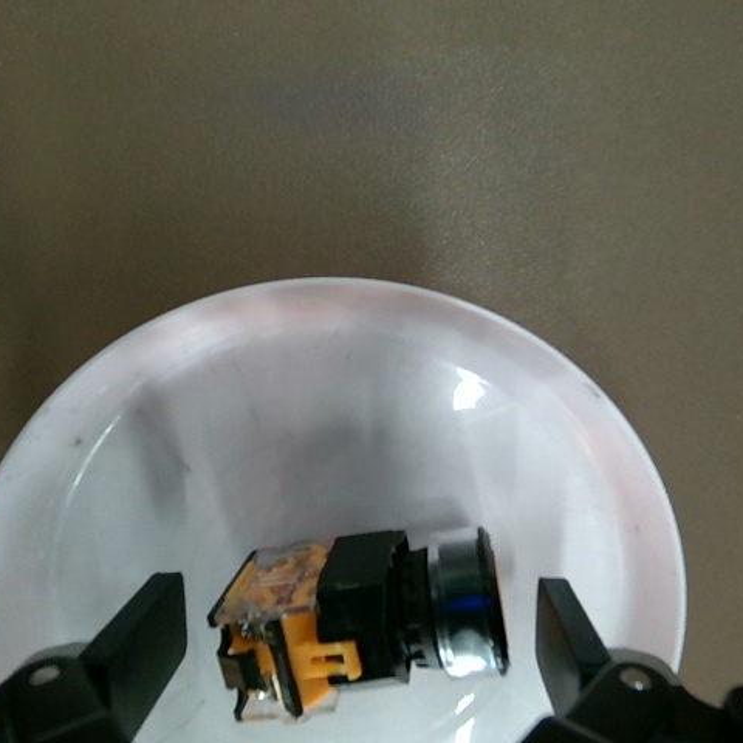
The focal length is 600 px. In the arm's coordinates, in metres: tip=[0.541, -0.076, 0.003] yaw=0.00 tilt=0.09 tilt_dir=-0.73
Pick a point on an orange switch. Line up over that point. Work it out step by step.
Orange switch: at (358, 627)
Where the gripper would land: (366, 592)
Offset right in the picture ~ -0.002 m
Offset up in the picture ~ 0.009 m (measured in the arm's xy plane; from this camera angle, the point appears below the landing spot)
Picture right, in the arm's axes = (cos(yaw), sin(yaw)) = (cos(0.00), sin(0.00)) = (1.000, 0.000)
Picture up, in the arm's axes = (-sin(yaw), cos(yaw)) = (0.000, 1.000)
Move = offset right * picture right + offset up * picture up = -0.002 * (1.000, 0.000) + 0.009 * (0.000, 1.000) = (-0.002, 0.009) m
Target = tip + move = (0.541, -0.076) + (-0.002, 0.009) = (0.539, -0.067) m
Length of the move = sqrt((-0.002)**2 + 0.009**2) = 0.009 m
Lined up to begin with (within 0.02 m)? 0.009 < 0.02, so yes
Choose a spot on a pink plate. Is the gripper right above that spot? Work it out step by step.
Pink plate: at (327, 356)
Where the gripper would land: (366, 592)
Offset right in the picture ~ -0.008 m
Offset up in the picture ~ 0.064 m
Picture right, in the arm's axes = (cos(yaw), sin(yaw)) = (cos(0.00), sin(0.00)) = (1.000, 0.000)
Picture up, in the arm's axes = (-sin(yaw), cos(yaw)) = (0.000, 1.000)
Move = offset right * picture right + offset up * picture up = -0.008 * (1.000, 0.000) + 0.064 * (0.000, 1.000) = (-0.008, 0.064) m
Target = tip + move = (0.541, -0.076) + (-0.008, 0.064) = (0.533, -0.012) m
Length of the move = sqrt((-0.008)**2 + 0.064**2) = 0.064 m
Lined up (within 0.02 m)? 0.064 >= 0.02, so no
